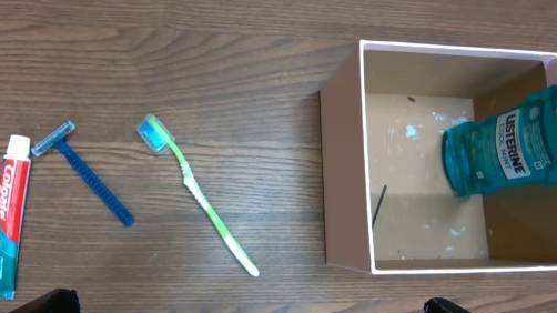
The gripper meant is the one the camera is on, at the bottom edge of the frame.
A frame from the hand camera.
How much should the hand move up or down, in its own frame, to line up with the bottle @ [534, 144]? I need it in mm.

27 mm down.

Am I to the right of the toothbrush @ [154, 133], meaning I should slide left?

Yes.

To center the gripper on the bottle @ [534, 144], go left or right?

Right.

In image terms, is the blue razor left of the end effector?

Yes.

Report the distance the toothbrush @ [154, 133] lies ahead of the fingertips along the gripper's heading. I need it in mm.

Approx. 264 mm.

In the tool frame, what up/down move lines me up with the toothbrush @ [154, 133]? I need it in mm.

39 mm down.

